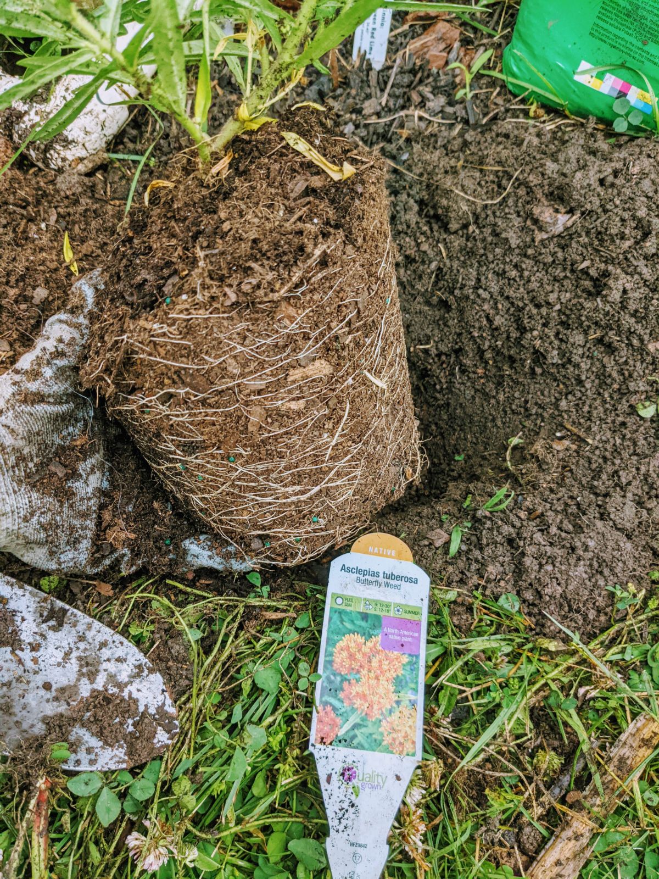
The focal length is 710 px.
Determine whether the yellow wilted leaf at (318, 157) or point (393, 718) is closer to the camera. the yellow wilted leaf at (318, 157)
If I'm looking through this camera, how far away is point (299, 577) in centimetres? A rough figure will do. 44 cm
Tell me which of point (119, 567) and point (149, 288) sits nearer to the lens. point (149, 288)
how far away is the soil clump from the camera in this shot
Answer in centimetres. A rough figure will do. 31 cm
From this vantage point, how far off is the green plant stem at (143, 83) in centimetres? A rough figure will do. 28 cm
